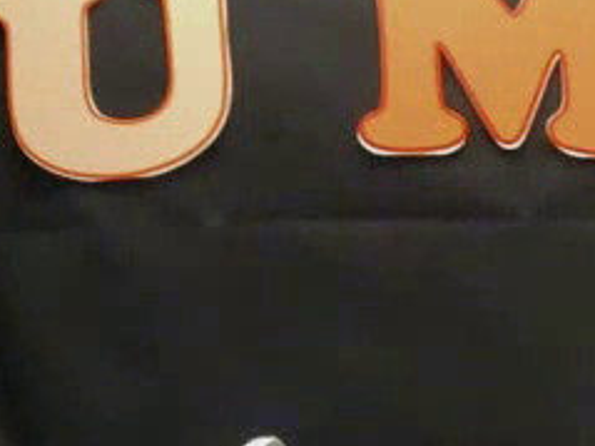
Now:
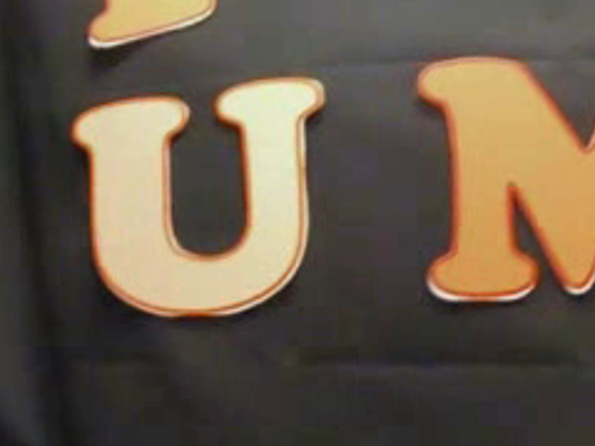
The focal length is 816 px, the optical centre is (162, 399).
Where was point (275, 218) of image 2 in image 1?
[197, 79]
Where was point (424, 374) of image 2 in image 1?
[353, 231]
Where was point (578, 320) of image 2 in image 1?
[511, 175]
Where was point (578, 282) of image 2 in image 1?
[510, 138]
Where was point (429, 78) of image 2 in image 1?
out of view
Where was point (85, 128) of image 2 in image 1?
[0, 2]
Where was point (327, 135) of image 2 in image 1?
[249, 0]
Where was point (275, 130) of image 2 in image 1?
out of view
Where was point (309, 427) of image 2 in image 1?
[239, 293]
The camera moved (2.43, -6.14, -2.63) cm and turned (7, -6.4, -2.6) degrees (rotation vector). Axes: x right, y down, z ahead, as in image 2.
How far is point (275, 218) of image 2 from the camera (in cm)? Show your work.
In image 1: (197, 79)
Lens distortion: too large to triangulate
Depth by eye ≈ 100.9 cm
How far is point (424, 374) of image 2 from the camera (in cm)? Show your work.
In image 1: (353, 231)
Lens distortion: too large to triangulate
Depth by eye ≈ 94.3 cm
